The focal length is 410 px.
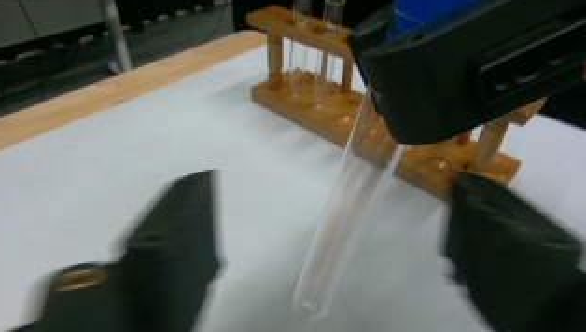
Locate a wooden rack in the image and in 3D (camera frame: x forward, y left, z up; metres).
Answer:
(333,118), at (0.361, -0.035, 0.042)

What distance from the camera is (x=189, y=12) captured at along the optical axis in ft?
7.900

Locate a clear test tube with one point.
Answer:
(346,207)

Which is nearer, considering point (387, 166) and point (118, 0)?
point (387, 166)

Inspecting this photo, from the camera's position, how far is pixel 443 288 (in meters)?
0.240

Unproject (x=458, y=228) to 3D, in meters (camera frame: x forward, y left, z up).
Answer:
(0.089, -0.036, -0.014)

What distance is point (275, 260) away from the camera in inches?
10.00

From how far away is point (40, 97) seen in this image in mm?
1631

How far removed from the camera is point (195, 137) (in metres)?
0.359

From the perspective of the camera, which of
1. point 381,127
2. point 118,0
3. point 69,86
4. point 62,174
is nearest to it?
point 381,127

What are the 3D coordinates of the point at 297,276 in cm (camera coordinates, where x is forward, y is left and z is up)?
(24.4, -0.3, -6.8)

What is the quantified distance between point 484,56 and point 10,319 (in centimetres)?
26.0

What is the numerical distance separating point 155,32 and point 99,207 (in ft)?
6.985

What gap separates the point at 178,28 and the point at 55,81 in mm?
748

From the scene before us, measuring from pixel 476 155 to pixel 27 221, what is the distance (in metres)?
0.317

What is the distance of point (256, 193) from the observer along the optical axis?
304mm

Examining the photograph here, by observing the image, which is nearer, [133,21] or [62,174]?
[62,174]

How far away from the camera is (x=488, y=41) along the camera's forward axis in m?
0.078

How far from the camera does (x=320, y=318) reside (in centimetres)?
22.2
